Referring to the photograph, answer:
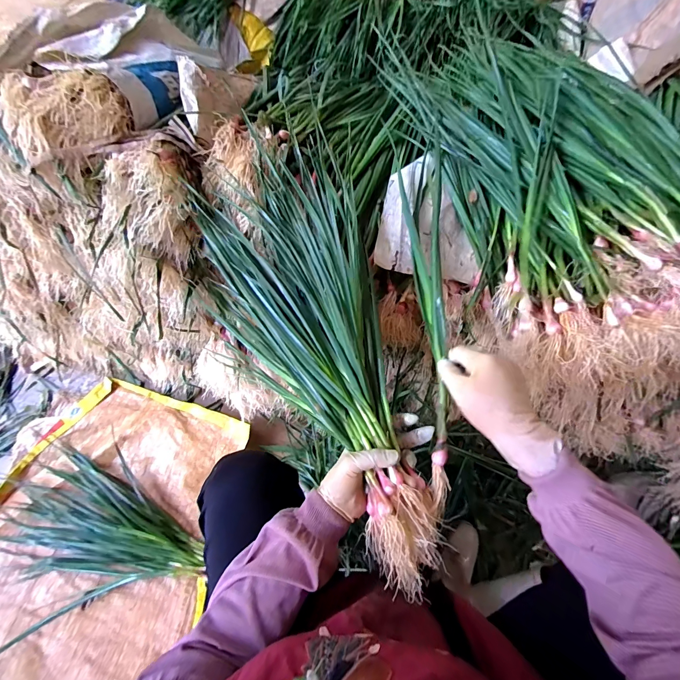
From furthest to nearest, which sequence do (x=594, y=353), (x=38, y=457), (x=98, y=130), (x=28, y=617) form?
(x=38, y=457), (x=28, y=617), (x=98, y=130), (x=594, y=353)

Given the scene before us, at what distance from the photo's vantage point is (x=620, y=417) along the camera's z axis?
1.848 feet

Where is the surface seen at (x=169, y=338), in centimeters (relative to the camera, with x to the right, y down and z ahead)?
(-40.8, -0.4, 80.4)

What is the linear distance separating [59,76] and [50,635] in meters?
1.023

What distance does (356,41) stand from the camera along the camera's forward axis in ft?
2.872

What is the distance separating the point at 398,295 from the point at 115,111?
19.06 inches

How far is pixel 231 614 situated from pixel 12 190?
0.668 m

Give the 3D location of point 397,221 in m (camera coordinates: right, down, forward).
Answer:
(0.087, -0.182, 0.514)

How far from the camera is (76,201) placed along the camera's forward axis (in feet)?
1.645

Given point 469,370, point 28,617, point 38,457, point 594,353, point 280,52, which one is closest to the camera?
point 469,370

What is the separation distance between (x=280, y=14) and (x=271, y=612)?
4.590 feet

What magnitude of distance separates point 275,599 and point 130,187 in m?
0.555

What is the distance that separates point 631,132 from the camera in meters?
0.441

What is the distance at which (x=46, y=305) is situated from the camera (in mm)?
706

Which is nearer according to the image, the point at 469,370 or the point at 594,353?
the point at 469,370

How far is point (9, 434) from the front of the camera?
0.868 meters

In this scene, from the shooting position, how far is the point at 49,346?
875 millimetres

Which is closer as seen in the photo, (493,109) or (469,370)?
(469,370)

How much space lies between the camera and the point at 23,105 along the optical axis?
1.441ft

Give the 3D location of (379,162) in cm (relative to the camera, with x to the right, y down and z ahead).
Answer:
(6.6, -29.7, 56.2)

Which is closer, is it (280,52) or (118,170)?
(118,170)

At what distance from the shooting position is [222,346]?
0.650 m

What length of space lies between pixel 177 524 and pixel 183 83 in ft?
2.790
